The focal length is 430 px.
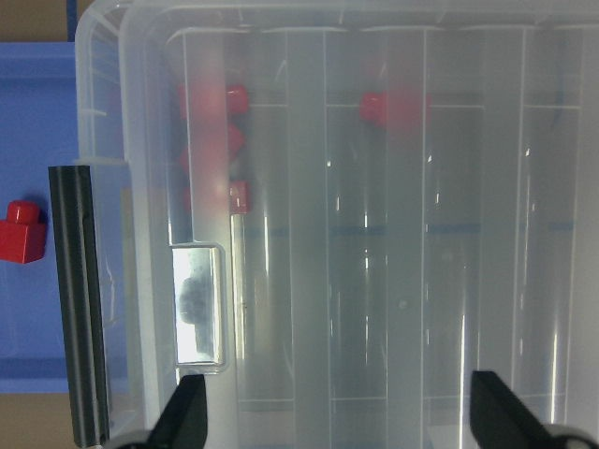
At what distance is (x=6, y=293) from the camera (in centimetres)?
43.9

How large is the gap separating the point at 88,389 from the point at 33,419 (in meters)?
0.261

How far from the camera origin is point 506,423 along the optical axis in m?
0.118

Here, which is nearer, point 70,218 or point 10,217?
point 70,218

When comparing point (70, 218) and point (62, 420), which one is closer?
point (70, 218)

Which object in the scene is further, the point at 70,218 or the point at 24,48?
the point at 24,48

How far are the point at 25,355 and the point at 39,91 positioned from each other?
0.267 metres

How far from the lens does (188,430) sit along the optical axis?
0.125 metres

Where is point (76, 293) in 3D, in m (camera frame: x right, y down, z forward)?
(-0.135, 0.040, 0.260)

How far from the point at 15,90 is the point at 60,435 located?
1.165ft

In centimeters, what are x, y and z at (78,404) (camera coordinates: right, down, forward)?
(-13.9, 11.1, 26.8)

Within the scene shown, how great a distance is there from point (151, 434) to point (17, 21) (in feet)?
1.495

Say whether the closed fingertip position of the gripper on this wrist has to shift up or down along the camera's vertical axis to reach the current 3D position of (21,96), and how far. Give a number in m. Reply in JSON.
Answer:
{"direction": "up", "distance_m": 0.183}

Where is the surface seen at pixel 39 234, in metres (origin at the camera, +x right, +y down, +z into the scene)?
(-0.257, 0.008, 0.424)

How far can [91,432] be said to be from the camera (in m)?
0.269

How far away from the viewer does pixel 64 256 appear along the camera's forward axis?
0.258 m

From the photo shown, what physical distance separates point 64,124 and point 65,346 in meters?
0.248

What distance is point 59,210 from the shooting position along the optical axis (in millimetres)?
255

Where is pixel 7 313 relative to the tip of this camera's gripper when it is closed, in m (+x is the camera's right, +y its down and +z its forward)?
(-0.312, 0.032, 0.280)

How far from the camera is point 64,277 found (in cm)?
26.0

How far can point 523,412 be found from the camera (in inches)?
4.59

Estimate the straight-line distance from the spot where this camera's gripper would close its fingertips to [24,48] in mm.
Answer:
414

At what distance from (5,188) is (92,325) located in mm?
256

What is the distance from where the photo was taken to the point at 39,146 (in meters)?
0.424
